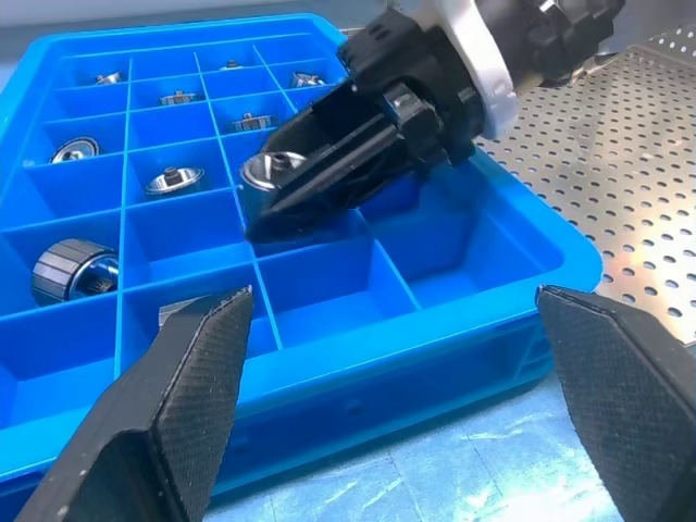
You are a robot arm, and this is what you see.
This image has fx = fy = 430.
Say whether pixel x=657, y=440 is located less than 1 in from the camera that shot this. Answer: Nope.
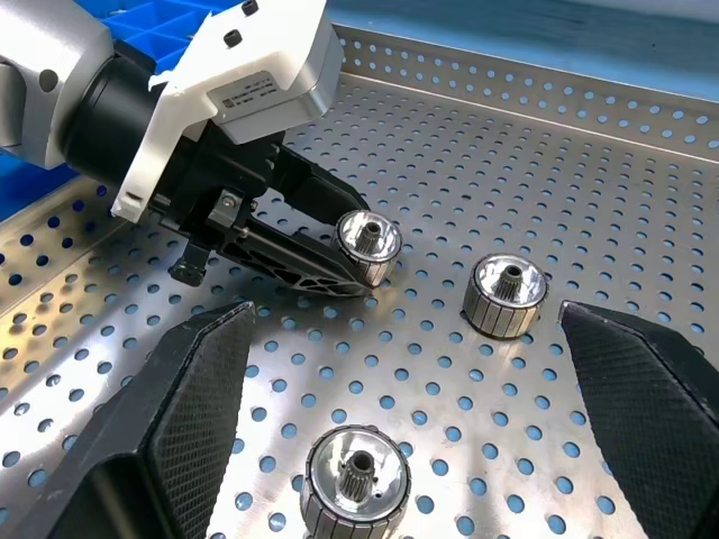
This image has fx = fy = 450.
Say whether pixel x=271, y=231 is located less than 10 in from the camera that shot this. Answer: Yep.
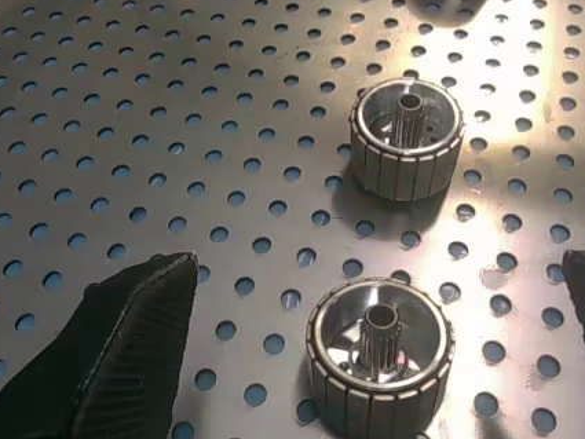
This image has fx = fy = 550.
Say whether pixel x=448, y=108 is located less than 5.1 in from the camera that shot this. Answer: Nope.
